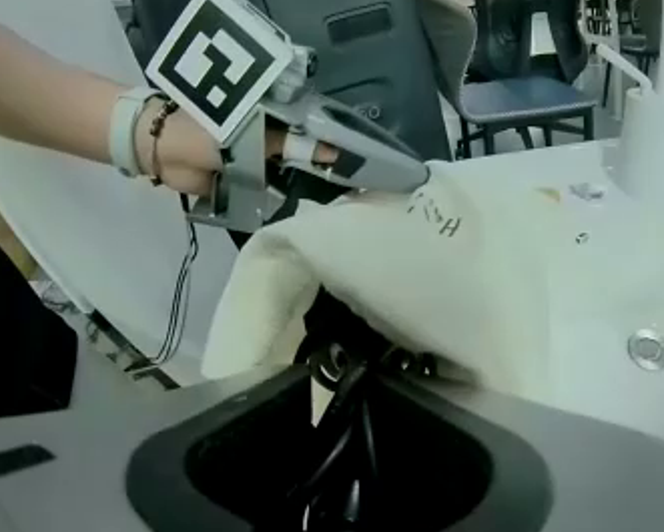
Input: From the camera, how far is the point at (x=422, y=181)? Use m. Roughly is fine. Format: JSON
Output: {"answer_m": 0.20}
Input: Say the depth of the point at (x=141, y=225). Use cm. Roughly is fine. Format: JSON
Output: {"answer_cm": 44}
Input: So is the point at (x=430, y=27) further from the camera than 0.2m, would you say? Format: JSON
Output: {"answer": true}
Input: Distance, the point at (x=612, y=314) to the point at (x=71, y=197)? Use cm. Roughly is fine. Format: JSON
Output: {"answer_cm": 73}
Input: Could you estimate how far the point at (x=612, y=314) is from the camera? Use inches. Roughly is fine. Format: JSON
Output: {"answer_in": 12}
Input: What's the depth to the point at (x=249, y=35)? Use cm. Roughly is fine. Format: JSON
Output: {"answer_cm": 12}
